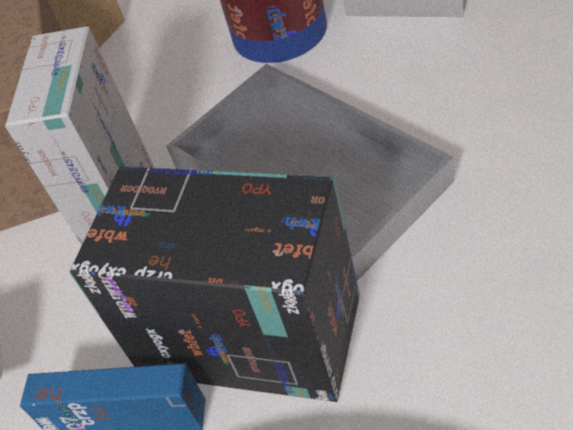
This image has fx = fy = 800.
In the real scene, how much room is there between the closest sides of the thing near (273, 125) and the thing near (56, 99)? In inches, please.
0.4 in
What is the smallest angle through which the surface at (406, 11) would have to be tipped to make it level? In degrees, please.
90 degrees
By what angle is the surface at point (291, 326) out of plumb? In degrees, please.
0 degrees
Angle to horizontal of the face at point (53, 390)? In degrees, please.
0 degrees
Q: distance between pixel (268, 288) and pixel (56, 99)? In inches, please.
4.3 in
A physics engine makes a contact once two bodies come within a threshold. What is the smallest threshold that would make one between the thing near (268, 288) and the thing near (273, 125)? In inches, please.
0.2 in
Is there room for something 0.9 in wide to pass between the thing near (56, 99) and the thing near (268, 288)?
No
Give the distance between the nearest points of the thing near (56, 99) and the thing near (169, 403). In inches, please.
2.5 in
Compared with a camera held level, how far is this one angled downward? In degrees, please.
49 degrees
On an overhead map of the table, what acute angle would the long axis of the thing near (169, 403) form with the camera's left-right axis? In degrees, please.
2 degrees
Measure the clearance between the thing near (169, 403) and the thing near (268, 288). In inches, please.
0.2 in
